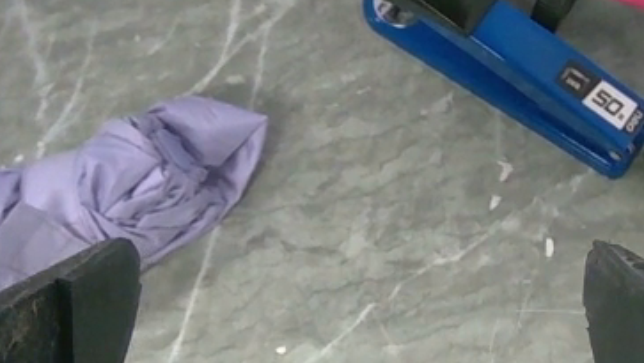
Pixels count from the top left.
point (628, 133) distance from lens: 30.8 centimeters
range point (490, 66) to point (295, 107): 10.2 centimeters
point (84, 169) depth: 33.4 centimeters
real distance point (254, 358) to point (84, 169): 11.3 centimeters
